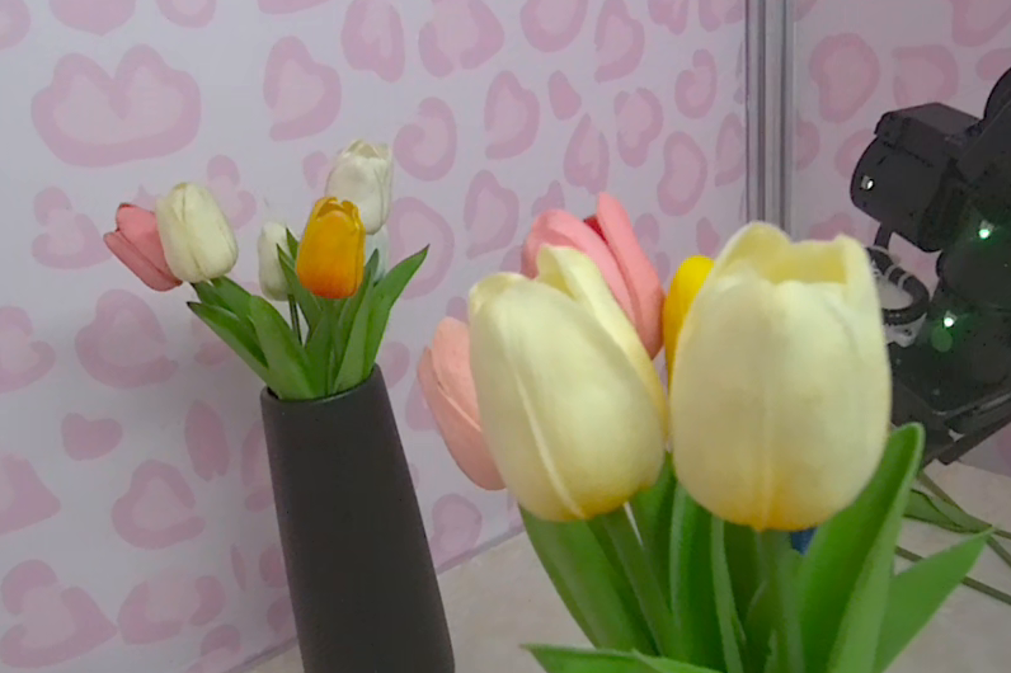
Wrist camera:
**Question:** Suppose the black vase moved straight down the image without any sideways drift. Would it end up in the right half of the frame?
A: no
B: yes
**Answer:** A

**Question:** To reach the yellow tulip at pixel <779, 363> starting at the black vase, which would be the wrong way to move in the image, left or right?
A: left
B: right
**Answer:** A

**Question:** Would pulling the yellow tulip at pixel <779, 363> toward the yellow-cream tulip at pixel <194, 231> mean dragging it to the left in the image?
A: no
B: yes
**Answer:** B

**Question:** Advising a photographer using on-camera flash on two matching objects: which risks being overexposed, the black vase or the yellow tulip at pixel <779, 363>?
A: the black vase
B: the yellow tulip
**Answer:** B

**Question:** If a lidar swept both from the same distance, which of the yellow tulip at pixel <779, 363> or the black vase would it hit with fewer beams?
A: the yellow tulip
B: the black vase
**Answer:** A

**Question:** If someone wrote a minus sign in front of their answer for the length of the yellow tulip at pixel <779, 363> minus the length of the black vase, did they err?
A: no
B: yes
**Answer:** A

